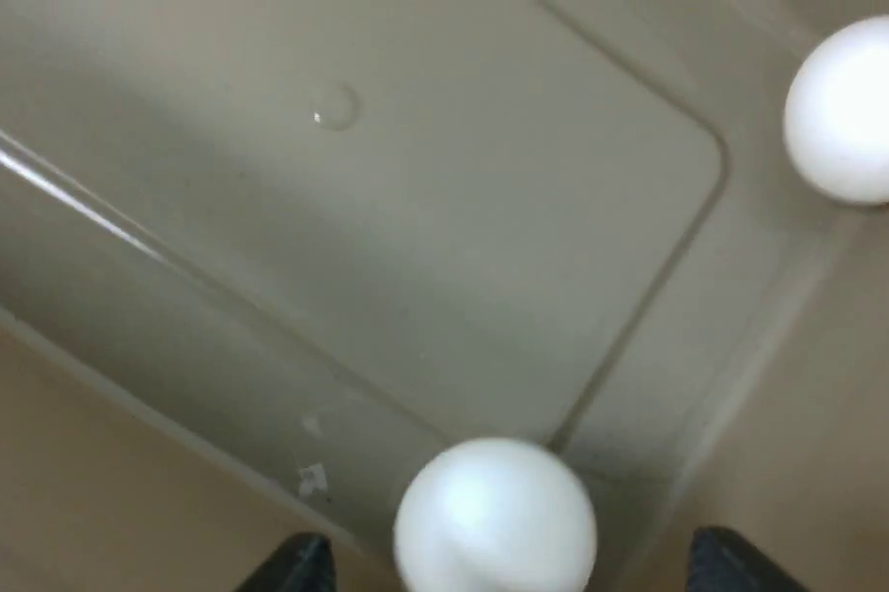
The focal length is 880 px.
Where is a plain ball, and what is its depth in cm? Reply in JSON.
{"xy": [494, 539], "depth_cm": 17.0}
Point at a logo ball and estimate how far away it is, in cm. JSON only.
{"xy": [880, 106], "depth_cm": 18.4}
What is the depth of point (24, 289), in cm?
19.4
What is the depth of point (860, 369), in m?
0.19
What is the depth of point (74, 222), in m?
0.20
